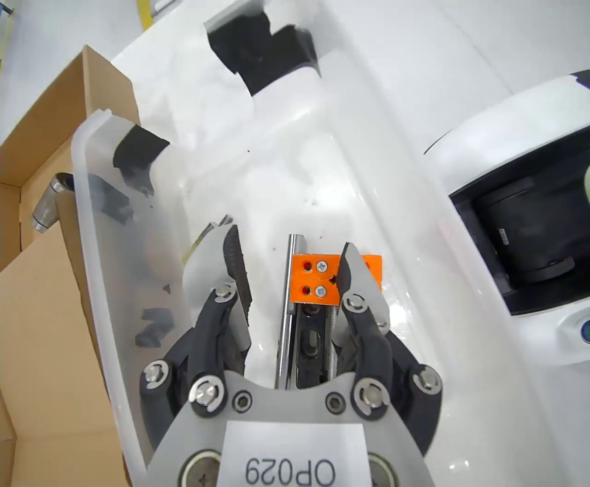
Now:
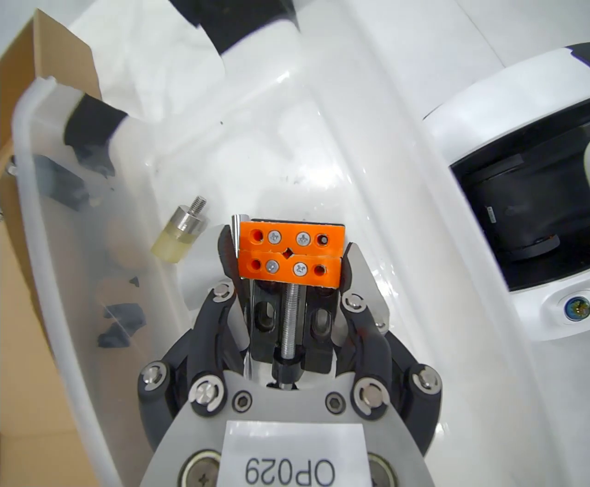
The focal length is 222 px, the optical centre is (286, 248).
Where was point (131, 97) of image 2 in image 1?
[167, 126]
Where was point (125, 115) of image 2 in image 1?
[168, 144]
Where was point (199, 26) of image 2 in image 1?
[236, 73]
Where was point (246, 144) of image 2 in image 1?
[270, 169]
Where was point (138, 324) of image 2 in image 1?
[169, 327]
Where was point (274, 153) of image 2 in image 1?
[295, 178]
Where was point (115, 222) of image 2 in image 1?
[153, 235]
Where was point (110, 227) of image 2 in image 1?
[149, 239]
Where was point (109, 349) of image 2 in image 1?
[144, 349]
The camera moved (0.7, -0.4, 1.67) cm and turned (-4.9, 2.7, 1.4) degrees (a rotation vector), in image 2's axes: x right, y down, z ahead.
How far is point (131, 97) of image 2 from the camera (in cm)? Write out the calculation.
Same point in image 1: (167, 126)
Lens distortion: too large to triangulate
Depth ≈ 22.3 cm
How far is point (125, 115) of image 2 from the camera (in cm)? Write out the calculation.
Same point in image 1: (168, 144)
Lens distortion: too large to triangulate
Depth ≈ 16.3 cm
